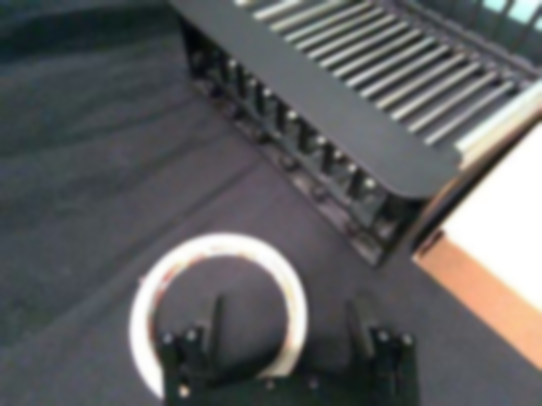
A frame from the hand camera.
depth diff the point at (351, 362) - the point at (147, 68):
-13 cm.
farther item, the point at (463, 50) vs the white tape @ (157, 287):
The point at (463, 50).
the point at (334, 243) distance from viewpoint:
21 cm.
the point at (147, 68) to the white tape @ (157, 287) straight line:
22 cm.
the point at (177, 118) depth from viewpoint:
27 cm.
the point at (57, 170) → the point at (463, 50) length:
35 cm.
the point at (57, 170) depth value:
24 cm.
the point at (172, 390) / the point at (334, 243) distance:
12 cm.
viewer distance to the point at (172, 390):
14 cm.
